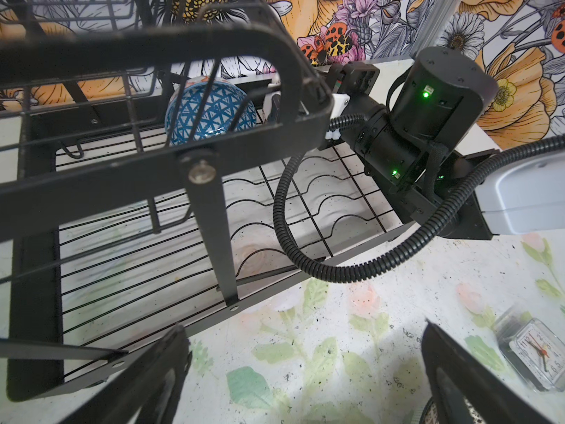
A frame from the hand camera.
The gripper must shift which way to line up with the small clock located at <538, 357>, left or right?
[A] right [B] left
[A]
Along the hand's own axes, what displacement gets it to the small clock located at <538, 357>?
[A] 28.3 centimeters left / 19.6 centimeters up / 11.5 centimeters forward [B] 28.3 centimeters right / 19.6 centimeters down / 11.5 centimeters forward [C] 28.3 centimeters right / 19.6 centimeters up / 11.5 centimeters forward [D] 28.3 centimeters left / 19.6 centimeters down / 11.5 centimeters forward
[B]
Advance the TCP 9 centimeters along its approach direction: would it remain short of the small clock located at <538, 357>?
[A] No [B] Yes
[B]
